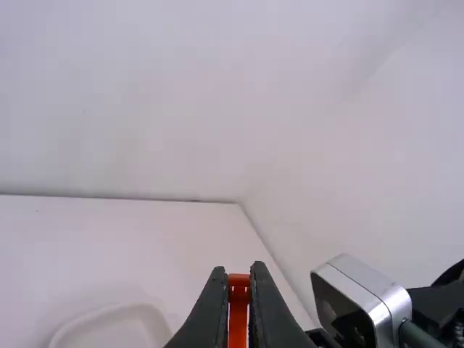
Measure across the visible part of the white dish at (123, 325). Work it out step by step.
True size ~ 16.2 cm
Edges: (64, 325), (167, 325)
Apparent size = 167 - 64 = 103 px
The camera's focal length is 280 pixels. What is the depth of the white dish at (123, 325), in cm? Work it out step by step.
Distance = focal length * true size / apparent size = 280 * 16.2 / 103 = 44.0 cm
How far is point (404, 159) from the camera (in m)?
0.81
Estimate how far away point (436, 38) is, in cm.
78.5
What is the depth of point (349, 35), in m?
0.70
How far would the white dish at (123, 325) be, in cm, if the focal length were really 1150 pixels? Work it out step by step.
Distance = focal length * true size / apparent size = 1150 * 16.2 / 103 = 180.9 cm
